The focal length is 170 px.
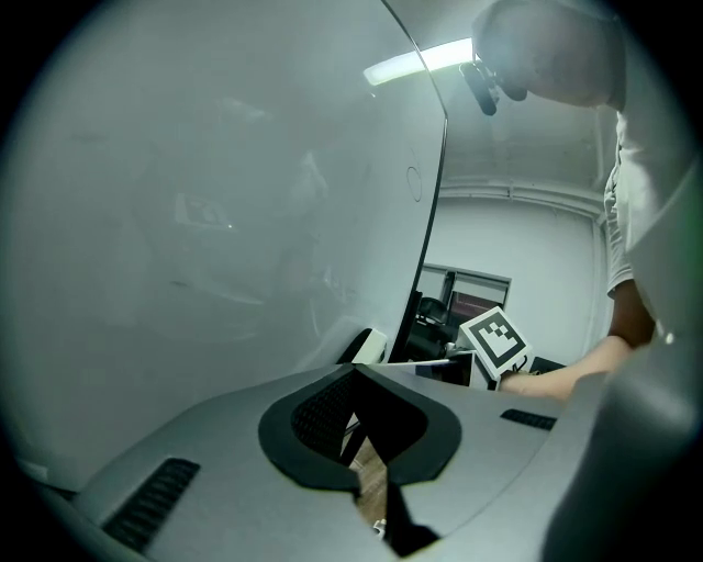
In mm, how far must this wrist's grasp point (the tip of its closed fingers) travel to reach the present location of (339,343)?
90

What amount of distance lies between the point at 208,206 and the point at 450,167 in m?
2.814

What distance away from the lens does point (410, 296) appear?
32.9cm

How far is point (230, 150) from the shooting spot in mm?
73

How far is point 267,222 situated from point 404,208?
21.0 centimetres

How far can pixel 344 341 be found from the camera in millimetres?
200

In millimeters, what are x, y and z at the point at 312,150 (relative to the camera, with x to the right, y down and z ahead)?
(-33, -108, 113)

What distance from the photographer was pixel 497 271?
67.39 inches

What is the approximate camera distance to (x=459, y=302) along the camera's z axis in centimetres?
207.5

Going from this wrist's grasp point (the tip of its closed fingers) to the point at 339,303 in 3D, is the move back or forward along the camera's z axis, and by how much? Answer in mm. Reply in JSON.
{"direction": "forward", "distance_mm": 69}

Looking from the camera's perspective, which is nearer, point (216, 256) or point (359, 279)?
point (216, 256)

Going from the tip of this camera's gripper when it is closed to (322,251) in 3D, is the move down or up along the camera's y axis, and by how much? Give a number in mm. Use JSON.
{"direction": "up", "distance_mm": 80}

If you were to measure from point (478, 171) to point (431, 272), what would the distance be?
5.104ft

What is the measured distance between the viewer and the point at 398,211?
22.9cm

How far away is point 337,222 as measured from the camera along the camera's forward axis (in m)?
0.152

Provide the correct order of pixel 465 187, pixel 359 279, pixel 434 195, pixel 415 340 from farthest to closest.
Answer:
pixel 465 187 → pixel 415 340 → pixel 434 195 → pixel 359 279

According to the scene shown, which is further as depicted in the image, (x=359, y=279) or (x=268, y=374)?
(x=359, y=279)

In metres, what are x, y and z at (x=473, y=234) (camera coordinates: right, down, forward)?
(1.665, -0.654, 1.945)

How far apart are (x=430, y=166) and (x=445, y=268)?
7.230 feet

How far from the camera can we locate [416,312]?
1.138 ft

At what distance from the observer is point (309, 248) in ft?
0.445

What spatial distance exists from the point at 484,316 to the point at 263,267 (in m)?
0.229

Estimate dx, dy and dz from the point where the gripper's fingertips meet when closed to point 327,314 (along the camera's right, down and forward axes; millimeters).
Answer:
(-34, -19, 58)

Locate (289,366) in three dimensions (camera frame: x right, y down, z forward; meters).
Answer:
(-0.061, 0.082, 0.144)

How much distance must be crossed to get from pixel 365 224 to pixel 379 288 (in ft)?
0.308

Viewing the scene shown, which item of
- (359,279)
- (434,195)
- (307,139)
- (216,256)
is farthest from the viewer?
(434,195)
